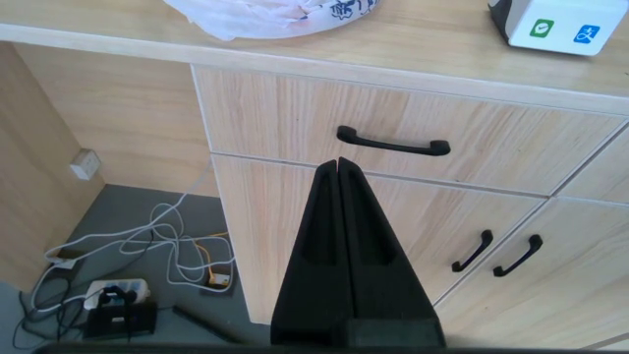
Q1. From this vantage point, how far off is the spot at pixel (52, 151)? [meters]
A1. 1.064 m.

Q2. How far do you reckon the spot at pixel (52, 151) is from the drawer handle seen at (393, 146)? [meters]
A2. 1.190 m.

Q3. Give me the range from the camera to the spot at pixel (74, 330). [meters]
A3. 1.005 m.

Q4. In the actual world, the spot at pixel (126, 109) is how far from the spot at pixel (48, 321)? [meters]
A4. 0.706 m.

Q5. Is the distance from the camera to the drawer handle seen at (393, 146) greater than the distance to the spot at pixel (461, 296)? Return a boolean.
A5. False

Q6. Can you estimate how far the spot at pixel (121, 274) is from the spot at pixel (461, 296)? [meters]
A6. 1.073 m.

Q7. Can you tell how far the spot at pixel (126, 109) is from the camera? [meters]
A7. 1.025 m.

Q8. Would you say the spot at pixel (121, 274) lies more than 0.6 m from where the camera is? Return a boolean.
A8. True

